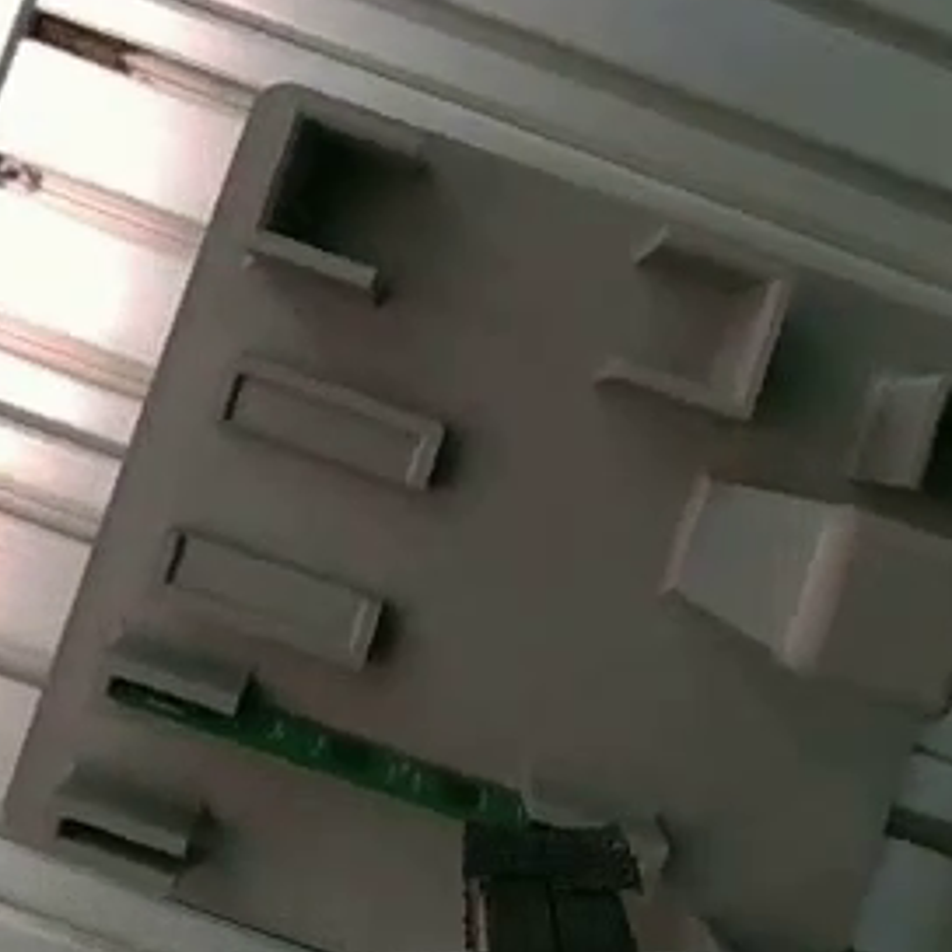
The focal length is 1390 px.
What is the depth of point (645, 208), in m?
0.362
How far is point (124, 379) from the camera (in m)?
0.365
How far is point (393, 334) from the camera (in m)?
0.358
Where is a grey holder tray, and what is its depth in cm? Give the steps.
Position in the image: (488, 439)
Endpoints: (131, 454), (916, 734)
Apparent size = √((916 - 131)² + (734 - 454)²) = 833 px
True size ≈ 21.6 cm
Depth = focal length · true size / apparent size = 1390 · 21.6 / 833 = 36.0 cm
